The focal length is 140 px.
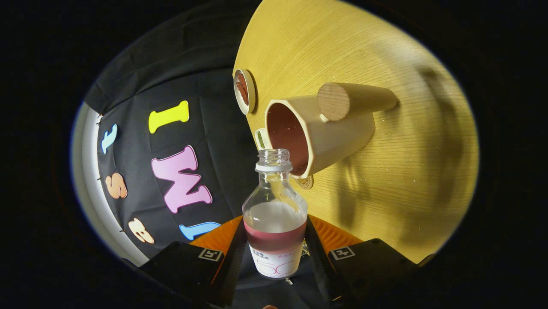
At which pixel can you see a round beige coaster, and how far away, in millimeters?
[305, 183], 349 millimeters

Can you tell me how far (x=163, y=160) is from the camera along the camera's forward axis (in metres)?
0.582

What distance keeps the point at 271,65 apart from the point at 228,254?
404 mm

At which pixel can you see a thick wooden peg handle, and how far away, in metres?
[351, 101], 0.064 metres

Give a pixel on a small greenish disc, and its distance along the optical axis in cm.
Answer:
(260, 138), 51.5 cm

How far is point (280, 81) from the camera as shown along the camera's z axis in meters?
0.283

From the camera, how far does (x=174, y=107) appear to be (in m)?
0.625

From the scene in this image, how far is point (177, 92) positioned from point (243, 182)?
79.5 centimetres

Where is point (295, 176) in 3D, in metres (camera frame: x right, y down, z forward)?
(0.018, 0.019, 0.147)

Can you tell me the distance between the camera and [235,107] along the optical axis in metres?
0.744

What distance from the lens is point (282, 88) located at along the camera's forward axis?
0.288 m

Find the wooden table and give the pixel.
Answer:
[385, 180]

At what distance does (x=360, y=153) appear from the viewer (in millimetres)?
181

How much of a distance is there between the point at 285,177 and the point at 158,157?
818 millimetres

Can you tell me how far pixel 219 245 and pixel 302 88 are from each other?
29.0cm

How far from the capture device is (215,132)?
0.692 metres

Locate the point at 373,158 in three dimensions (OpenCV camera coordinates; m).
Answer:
(0.131, -0.003, 0.163)

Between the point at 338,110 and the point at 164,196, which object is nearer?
the point at 338,110

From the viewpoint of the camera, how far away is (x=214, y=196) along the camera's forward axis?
64.8 centimetres

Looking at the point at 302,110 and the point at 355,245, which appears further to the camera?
the point at 302,110

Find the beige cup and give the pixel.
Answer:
(325, 137)

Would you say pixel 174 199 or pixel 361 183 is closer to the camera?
pixel 361 183
